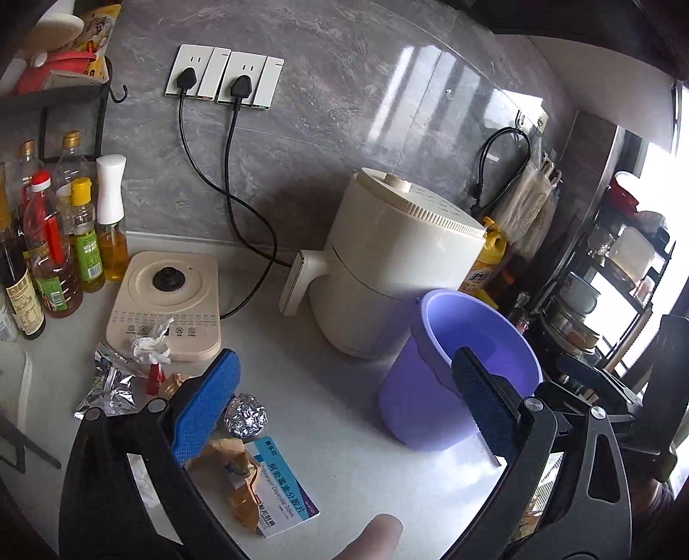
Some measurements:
Camera-to-spot at pixel <208, 188> range? Report lengths in cm. Tell me briefly.
=> Depth: 38.5 cm.
Determine whether the spot at pixel <324, 83> is positioned at a distance of less than 10 cm from the camera. Write 1 for yes and 0 for no.
=> 0
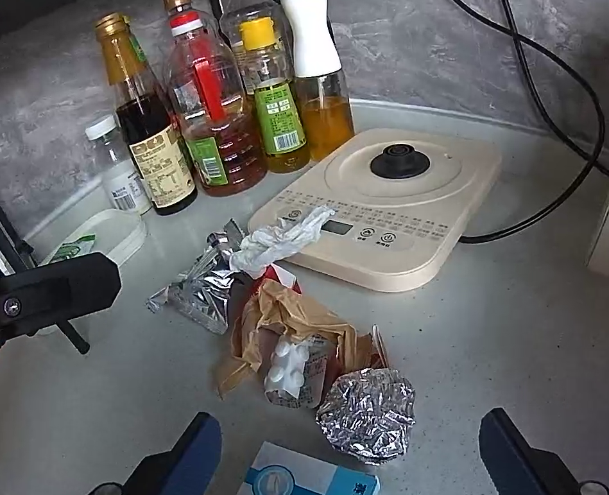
Camera-to-spot at pixel <558, 7> range? Report lengths in cm. Tell me briefly.
=> Depth: 24.3 cm.
Determine whether the spot at pixel <389, 446> is positioned at a distance of less than 7 cm from the camera. Write 1 for yes and 0 for no.
=> 0
